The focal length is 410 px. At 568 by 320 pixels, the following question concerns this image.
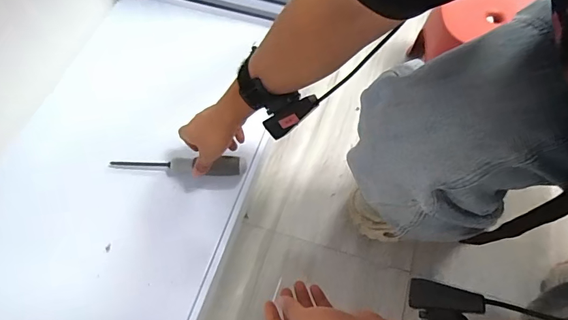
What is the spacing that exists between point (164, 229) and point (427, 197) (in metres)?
0.400

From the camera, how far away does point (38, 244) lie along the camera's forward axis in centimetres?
60.9

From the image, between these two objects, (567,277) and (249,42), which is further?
(249,42)

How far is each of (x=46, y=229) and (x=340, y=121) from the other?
548 mm

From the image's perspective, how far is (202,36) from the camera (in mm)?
847

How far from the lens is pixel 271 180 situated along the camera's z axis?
80.8 centimetres

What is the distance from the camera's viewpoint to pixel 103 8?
0.816 metres

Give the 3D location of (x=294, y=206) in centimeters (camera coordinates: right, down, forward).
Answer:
(2.0, 8.8, 78.2)

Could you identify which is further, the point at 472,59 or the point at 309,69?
the point at 309,69

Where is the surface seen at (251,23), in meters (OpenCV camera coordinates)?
(-0.065, -0.274, 0.839)

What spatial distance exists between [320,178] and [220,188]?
0.787 ft

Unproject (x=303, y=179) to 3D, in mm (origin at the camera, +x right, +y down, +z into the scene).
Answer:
(39, 39, 810)

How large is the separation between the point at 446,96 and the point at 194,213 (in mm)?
415

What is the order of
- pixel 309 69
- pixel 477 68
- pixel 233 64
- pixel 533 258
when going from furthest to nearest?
pixel 233 64 → pixel 533 258 → pixel 309 69 → pixel 477 68

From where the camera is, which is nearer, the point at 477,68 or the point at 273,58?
the point at 477,68

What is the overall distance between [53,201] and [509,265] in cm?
75.2

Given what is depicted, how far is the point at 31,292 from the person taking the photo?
57.8cm

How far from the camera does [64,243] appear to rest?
611mm

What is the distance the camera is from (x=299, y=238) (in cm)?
75.1

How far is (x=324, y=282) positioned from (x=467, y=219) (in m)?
0.350

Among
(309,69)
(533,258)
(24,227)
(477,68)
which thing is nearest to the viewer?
(477,68)

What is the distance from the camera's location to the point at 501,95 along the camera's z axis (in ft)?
1.125

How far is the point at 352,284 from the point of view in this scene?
70.4 centimetres
